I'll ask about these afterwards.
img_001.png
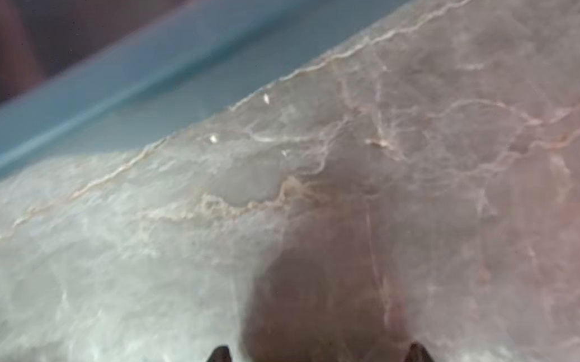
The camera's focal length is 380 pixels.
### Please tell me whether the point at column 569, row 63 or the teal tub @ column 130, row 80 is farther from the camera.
The point at column 569, row 63.

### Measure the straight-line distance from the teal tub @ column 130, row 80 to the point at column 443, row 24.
87 millimetres.

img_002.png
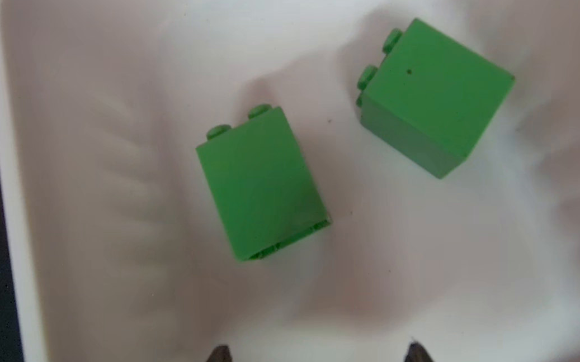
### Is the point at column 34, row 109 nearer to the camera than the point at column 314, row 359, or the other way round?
The point at column 34, row 109.

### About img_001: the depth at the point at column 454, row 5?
97 millimetres.

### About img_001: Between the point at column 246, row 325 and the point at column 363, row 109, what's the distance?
65 millimetres.

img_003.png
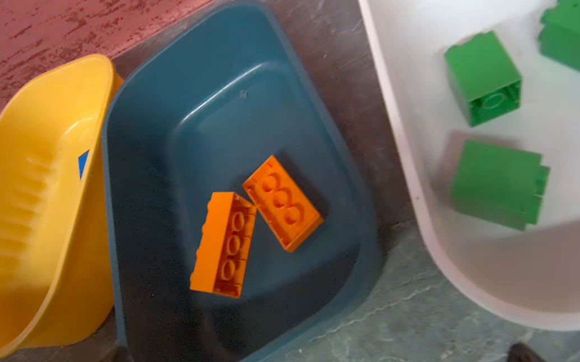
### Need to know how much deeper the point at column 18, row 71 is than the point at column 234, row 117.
179 millimetres.

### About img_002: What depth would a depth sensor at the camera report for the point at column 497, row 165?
142 millimetres.

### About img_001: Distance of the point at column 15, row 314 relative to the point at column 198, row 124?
75 millimetres.

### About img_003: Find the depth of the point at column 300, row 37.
341 millimetres.

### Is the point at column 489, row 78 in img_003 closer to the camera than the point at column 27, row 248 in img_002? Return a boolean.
False

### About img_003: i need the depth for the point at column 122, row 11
459 millimetres.

